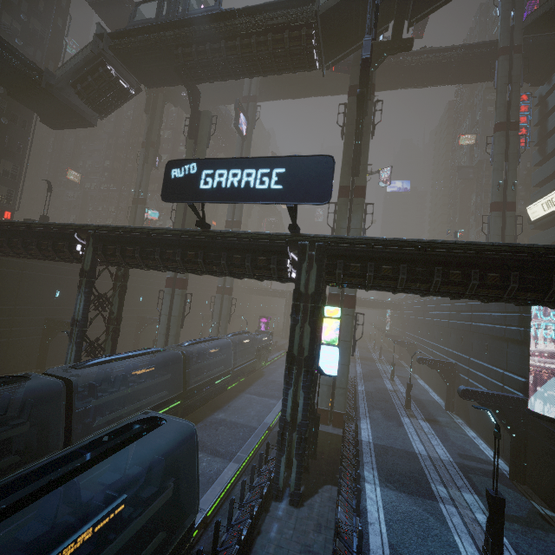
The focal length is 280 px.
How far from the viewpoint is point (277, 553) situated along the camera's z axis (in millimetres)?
10023

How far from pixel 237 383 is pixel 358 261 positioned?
24.7 m

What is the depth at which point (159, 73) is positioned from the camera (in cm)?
2634

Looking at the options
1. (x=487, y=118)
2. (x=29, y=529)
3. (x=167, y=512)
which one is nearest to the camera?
(x=29, y=529)

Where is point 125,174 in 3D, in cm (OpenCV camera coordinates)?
(-3798, -2564, 6925)

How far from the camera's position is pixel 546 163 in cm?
3562

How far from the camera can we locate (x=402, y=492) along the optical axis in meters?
14.3

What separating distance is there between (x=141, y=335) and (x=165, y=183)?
109ft

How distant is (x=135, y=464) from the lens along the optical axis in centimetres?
924

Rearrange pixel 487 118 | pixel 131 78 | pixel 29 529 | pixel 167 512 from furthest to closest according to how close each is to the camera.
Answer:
pixel 487 118
pixel 131 78
pixel 167 512
pixel 29 529

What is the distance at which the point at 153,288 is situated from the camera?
41.2m

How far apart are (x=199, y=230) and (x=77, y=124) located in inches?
1109

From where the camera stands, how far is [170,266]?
51.5 ft

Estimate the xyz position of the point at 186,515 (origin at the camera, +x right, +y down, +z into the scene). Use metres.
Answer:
(-2.85, 7.49, 8.73)

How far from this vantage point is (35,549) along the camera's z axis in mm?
5770

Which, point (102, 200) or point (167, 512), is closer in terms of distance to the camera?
point (167, 512)

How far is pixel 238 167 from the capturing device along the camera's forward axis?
470 inches

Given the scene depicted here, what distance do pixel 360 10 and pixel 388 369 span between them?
147ft

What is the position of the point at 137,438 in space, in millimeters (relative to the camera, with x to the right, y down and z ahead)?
(-3694, 4243, 7320)

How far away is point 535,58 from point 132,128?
74.3m

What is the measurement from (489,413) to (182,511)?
12.0 metres

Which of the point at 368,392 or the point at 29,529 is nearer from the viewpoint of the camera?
the point at 29,529
